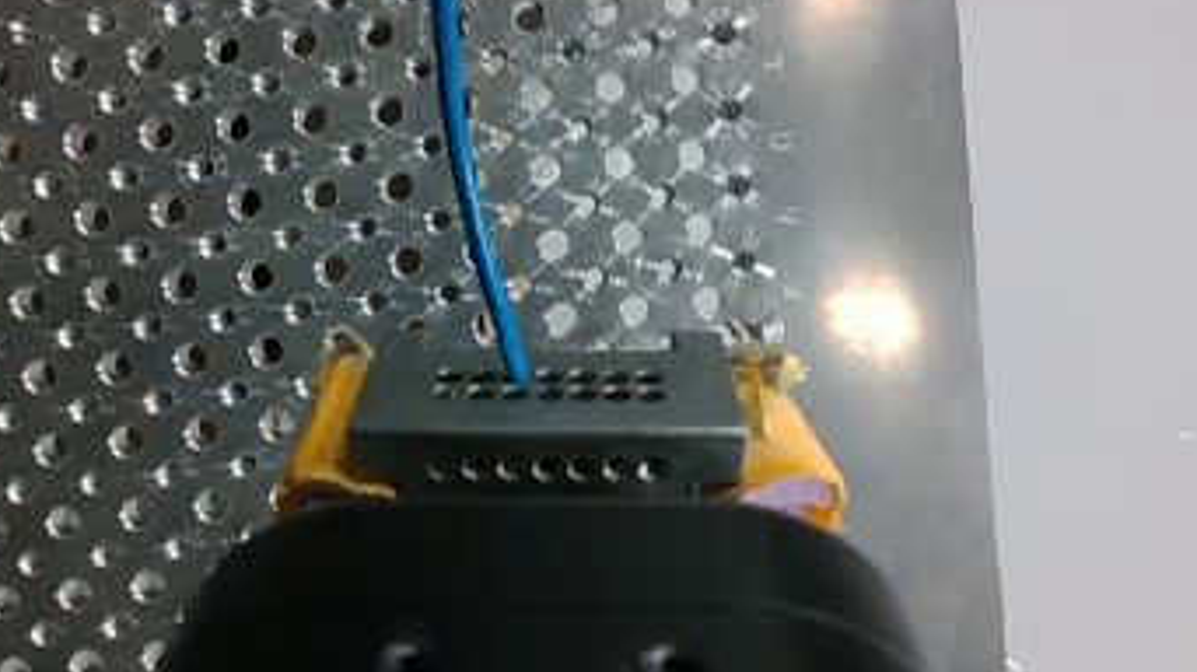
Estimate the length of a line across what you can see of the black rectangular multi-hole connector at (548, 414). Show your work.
Actual size ≈ 4.1 cm
Edge pixels: (355, 414), (740, 414)
Size in pixels = 740 − 355 = 385 px
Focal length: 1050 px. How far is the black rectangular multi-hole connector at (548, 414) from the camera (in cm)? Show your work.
Depth = focal length × actual size / size in pixels = 1050 × 4.1 / 385 = 11.2 cm
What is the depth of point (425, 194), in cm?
29.2
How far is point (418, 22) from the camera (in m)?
0.28
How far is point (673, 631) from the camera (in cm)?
7.5
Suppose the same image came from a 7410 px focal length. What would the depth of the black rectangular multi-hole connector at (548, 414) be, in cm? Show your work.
Depth = focal length × actual size / size in pixels = 7410 × 4.1 / 385 = 78.9 cm
